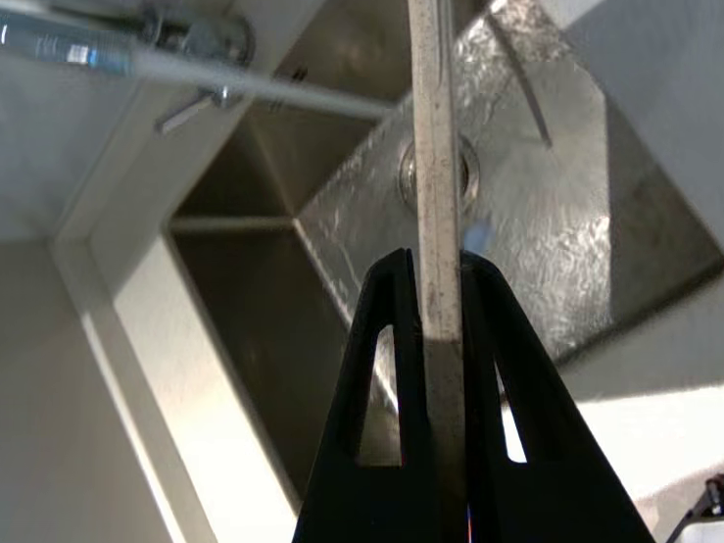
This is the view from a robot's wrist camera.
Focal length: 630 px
### I'd like the distance from the camera to the spot at column 75, row 97. (Unit: meters) A rough figure will do. Reply in plain English.
The spot at column 75, row 97 has a depth from the camera of 0.80 m.

### the spot at column 635, row 49 vs the spot at column 214, row 248, which is further away
Reply in plain English.
Comparing the spot at column 635, row 49 with the spot at column 214, row 248, the object at greater depth is the spot at column 214, row 248.

### Could you work out the distance between the spot at column 69, row 206 and the spot at column 699, row 402 (meters)? A rough figure will do. Reply in plain English.
The real-world distance between the spot at column 69, row 206 and the spot at column 699, row 402 is approximately 0.86 m.

### which is deeper the spot at column 328, row 10 or the spot at column 69, row 206
Reply in plain English.
Of the two, the spot at column 328, row 10 and the spot at column 69, row 206, the farther is the spot at column 69, row 206.

### I'd like the distance from the camera to the spot at column 699, row 402. (Unit: meters) A rough figure will do. Reply in plain English.
Looking through the camera, the spot at column 699, row 402 is about 0.43 m away.

### Any idea how far the spot at column 75, row 97 is from the spot at column 103, row 100 (meters)? A rough figure will do. Reply in plain English.
A string stretched from the spot at column 75, row 97 to the spot at column 103, row 100 would measure 0.03 m.

### From the camera's point of view, is the spot at column 103, row 100 more than 2 m away?
no

